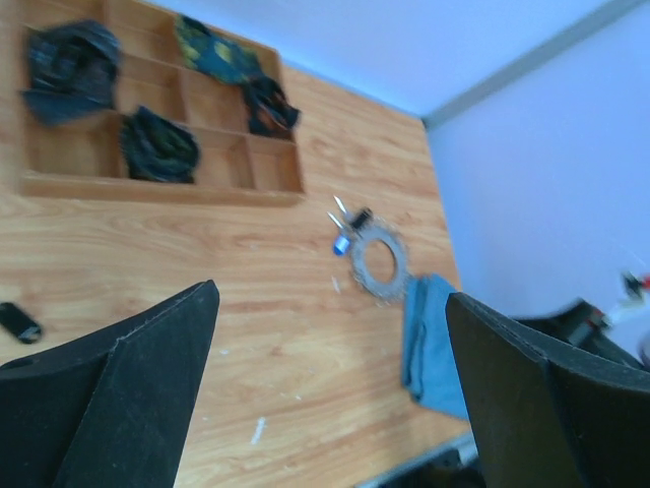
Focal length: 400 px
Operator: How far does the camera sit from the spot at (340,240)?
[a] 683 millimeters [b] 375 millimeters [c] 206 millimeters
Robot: a
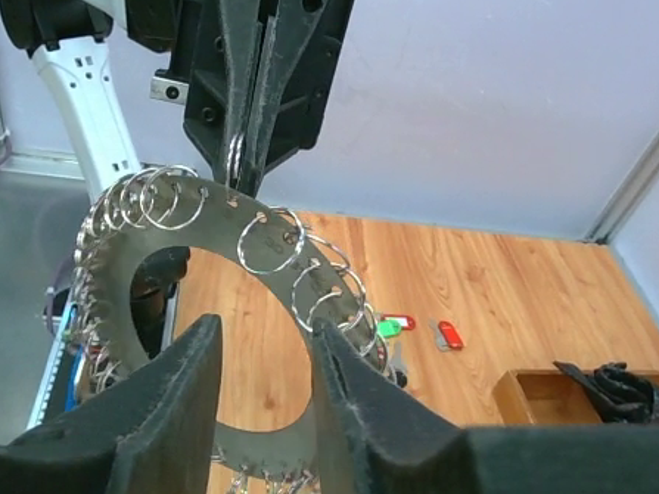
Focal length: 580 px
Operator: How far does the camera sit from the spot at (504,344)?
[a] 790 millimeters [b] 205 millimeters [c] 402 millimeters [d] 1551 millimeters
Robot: a
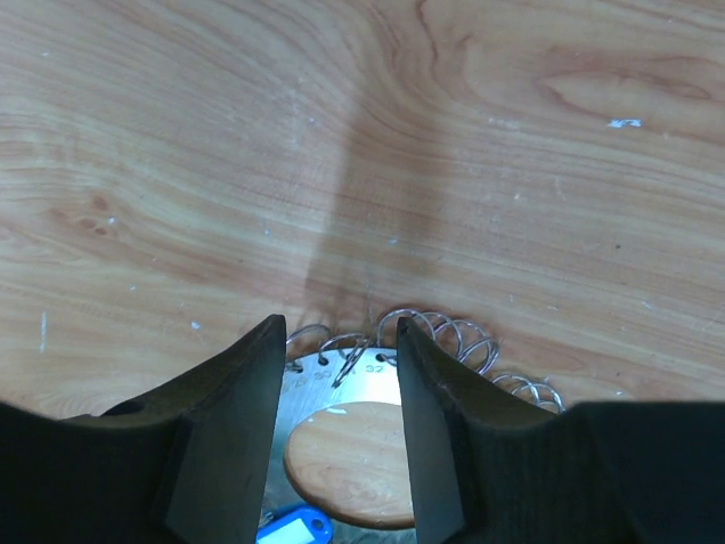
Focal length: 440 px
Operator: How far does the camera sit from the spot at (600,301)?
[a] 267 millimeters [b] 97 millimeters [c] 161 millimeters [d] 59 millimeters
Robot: c
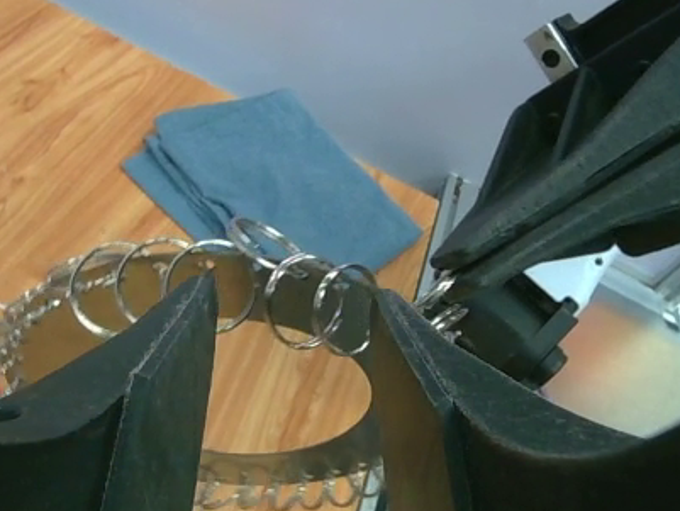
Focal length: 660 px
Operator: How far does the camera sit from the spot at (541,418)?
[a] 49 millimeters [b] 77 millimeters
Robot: b
